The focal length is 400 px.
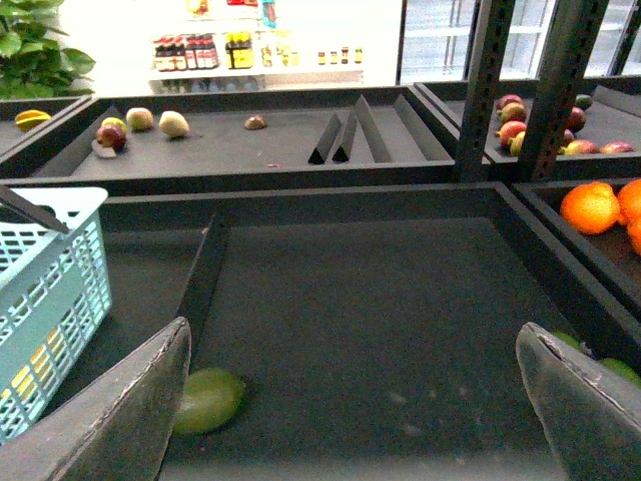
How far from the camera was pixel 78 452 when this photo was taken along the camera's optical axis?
0.06m

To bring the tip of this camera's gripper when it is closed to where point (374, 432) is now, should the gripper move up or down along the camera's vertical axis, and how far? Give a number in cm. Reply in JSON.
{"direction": "down", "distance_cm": 19.5}

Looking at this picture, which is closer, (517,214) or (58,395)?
(58,395)

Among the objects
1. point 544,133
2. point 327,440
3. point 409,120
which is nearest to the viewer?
point 327,440

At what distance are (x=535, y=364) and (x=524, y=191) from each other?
79.9 centimetres

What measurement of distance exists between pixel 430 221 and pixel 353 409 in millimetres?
485

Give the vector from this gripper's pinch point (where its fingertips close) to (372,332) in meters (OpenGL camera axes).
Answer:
(0.068, -0.106, -0.487)

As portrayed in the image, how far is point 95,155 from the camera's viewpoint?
46.94 inches

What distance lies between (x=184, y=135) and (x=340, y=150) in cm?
54.5

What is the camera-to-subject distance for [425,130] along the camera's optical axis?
1.15 meters

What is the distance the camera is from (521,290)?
66.1 centimetres

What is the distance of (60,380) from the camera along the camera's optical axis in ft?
1.63

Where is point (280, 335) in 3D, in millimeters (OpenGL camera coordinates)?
(-58, -132, -587)

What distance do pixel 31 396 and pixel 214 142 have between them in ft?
3.07

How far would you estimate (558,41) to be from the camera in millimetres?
700

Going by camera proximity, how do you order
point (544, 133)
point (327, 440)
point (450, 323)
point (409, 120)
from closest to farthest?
point (327, 440), point (450, 323), point (544, 133), point (409, 120)

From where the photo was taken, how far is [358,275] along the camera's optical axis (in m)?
0.70

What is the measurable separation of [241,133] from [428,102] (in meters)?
0.61

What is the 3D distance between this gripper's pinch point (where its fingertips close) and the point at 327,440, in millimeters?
405

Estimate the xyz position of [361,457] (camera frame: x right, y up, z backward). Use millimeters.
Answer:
(44, -234, -436)

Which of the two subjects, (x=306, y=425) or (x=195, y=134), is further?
(x=195, y=134)

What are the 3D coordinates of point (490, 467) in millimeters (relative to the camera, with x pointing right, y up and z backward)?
(182, -239, -424)

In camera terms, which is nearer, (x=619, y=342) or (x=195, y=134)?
(x=619, y=342)

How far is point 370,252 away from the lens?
762 millimetres

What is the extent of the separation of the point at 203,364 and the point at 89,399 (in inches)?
19.77

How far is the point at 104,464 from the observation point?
6.7 centimetres

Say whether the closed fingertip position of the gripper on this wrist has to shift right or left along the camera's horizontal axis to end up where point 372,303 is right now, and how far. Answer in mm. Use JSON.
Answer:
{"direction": "right", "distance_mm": 74}
